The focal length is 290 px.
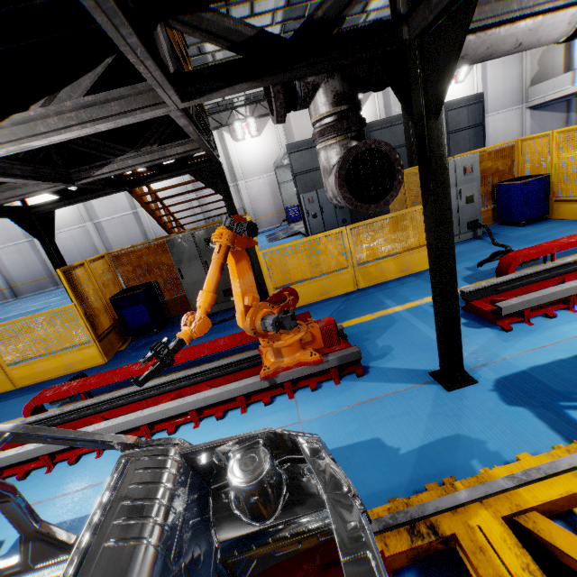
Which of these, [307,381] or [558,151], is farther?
[558,151]

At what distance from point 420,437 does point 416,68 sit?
10.9 feet

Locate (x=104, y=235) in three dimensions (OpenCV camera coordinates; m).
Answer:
(-14.45, -4.13, 22.61)

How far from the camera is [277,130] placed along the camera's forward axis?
859 inches

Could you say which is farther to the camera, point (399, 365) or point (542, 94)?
point (542, 94)

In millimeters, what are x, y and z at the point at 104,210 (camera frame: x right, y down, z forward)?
(-14119, -5972, 22094)

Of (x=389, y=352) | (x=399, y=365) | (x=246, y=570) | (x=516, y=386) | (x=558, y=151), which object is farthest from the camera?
(x=558, y=151)

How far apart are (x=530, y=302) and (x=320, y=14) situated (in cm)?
417

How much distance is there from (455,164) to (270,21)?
34.3 feet

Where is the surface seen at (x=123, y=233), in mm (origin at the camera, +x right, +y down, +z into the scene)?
(-12966, -4369, 22734)

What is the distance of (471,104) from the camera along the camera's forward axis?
46.1 feet

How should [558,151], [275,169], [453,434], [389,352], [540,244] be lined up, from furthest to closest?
[275,169], [558,151], [540,244], [389,352], [453,434]

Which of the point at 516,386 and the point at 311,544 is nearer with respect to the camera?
the point at 311,544

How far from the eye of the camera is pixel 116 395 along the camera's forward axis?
4309 millimetres

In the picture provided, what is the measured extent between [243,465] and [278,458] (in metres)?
0.32

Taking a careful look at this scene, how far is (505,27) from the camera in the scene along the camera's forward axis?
258 centimetres

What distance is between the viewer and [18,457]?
363 centimetres

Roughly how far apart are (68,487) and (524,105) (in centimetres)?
3441

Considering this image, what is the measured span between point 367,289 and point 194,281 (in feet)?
14.3

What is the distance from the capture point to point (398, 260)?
6.73 metres

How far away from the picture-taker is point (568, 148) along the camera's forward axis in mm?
7090

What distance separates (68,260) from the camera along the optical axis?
22.8 m

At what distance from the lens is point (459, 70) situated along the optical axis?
2181 cm
